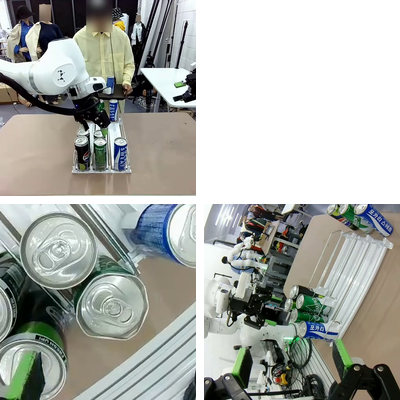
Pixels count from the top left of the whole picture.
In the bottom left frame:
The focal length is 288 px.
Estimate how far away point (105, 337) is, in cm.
19.6
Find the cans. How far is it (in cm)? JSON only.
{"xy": [57, 250], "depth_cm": 18.3}
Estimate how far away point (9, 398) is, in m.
0.102
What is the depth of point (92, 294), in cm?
19.0
